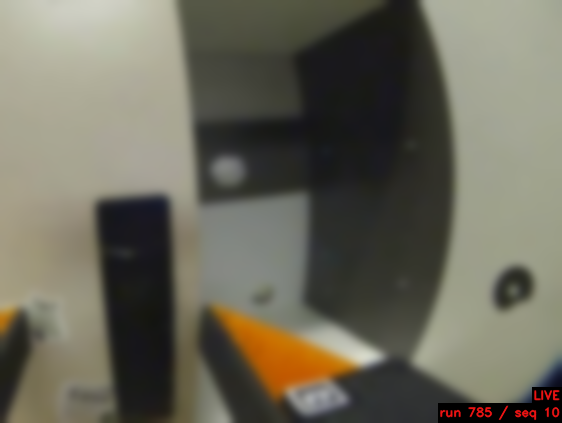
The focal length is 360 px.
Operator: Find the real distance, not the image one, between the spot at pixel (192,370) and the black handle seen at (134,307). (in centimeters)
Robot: Around 8.1 centimeters.
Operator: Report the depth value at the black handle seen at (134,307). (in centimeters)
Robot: It's 13.9 centimeters away.
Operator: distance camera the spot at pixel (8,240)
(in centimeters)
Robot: Roughly 13.3 centimeters from the viewpoint.
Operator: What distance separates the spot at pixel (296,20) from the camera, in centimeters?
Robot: Somewhere near 36.0 centimeters.
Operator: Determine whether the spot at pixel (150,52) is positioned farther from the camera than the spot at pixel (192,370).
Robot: No.
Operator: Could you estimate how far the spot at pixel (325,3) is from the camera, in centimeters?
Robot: Roughly 31.5 centimeters.
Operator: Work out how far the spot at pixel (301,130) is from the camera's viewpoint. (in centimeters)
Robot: Close to 55.4 centimeters.
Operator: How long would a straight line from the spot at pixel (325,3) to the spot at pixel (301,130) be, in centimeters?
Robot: approx 25.8 centimeters
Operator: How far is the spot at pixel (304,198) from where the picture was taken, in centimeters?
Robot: The depth is 57.7 centimeters.
